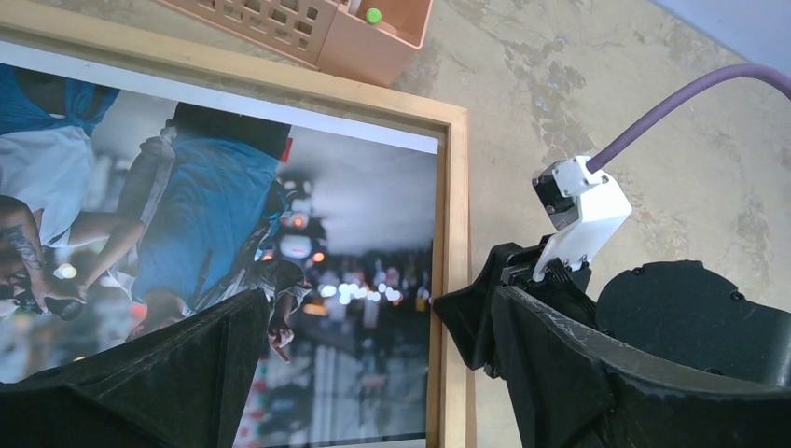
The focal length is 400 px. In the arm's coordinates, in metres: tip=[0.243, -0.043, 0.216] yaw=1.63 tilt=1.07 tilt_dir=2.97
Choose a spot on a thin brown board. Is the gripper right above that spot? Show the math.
Thin brown board: at (48, 28)
Going straight down, the gripper lands at: (295, 300)
Offset right in the image ≈ -0.189 m
Offset up in the image ≈ 0.195 m
Image right, in the arm's axes = (cos(yaw), sin(yaw)) = (cos(1.63), sin(1.63)) = (-0.059, 0.998)
Image up, in the arm's axes = (-sin(yaw), cos(yaw)) = (-0.998, -0.059)
Move = offset right × image right + offset up × image up = -0.189 × (-0.059, 0.998) + 0.195 × (-0.998, -0.059) = (-0.183, -0.200) m
Goal = tip + move = (0.243, -0.043) + (-0.183, -0.200) = (0.060, -0.243) m
Distance to move = √((-0.183)² + (-0.200)²) = 0.271 m
Lined up (within 0.02 m)? 0.271 ≥ 0.02, so no
